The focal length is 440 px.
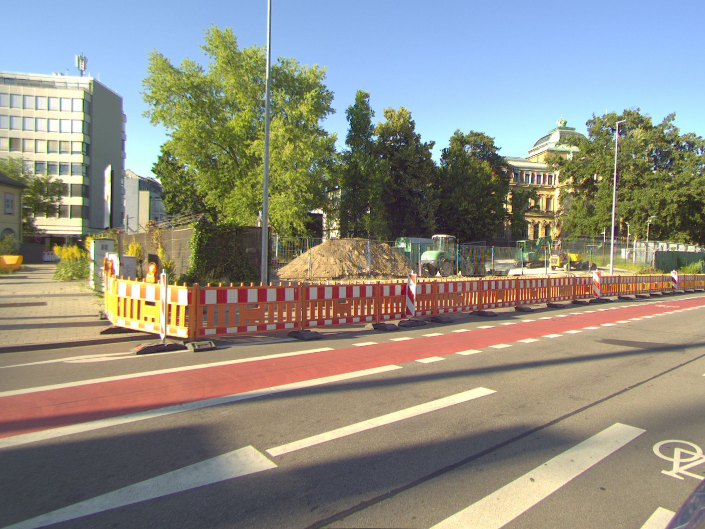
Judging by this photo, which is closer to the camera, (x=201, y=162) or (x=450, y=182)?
(x=201, y=162)

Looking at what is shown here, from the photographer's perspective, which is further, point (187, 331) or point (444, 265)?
point (444, 265)

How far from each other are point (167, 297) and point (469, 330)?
6.40 m

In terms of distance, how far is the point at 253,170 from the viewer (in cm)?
3837

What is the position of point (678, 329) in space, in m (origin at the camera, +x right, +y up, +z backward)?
(7.56, -1.45, -9.90)

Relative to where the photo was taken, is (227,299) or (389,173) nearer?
(227,299)

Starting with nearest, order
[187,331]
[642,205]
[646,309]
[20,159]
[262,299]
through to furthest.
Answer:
1. [187,331]
2. [262,299]
3. [646,309]
4. [642,205]
5. [20,159]

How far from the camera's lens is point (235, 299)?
8.51 m

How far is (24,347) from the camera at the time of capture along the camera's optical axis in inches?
306

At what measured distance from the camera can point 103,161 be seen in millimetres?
74834

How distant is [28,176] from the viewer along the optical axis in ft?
208

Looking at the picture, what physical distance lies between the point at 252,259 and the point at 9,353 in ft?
26.6

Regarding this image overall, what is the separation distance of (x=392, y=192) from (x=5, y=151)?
6146cm

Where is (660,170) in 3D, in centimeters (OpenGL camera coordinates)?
(4085, 1200, -5644)

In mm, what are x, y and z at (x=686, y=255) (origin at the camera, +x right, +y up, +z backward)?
(32301, 818, -41180)

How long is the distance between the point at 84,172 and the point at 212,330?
75662 mm

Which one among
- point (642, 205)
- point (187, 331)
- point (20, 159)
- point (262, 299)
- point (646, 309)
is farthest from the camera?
point (20, 159)

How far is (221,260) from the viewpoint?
14206 mm

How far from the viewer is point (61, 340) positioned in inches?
319

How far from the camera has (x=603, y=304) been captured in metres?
16.0

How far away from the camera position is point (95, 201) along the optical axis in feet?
240

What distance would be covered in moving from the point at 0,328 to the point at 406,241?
36.8m

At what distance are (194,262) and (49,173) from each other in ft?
197
